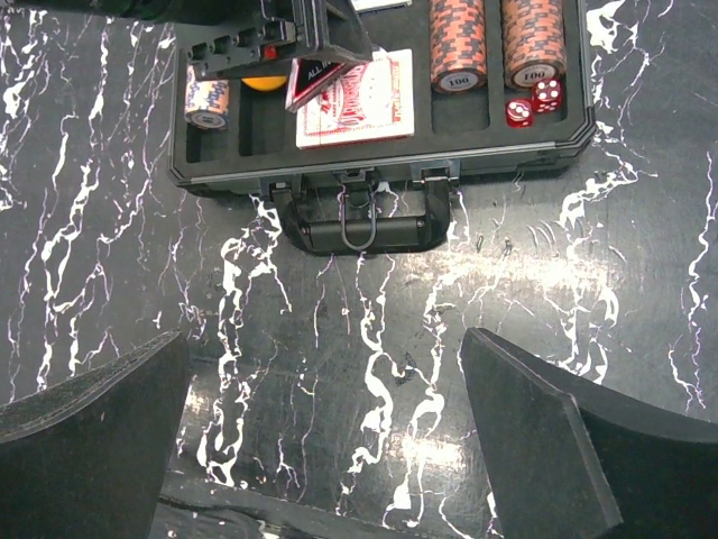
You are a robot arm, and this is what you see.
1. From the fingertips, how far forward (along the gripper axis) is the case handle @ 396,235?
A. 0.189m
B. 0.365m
A.
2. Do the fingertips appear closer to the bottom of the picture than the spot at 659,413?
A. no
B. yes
A.
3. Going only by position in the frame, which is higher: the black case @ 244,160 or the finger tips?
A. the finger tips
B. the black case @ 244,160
B.
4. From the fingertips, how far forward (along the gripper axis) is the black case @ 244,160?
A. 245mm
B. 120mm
A.
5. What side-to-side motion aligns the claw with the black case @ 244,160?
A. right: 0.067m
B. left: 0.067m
B.
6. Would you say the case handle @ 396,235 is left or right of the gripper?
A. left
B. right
B.
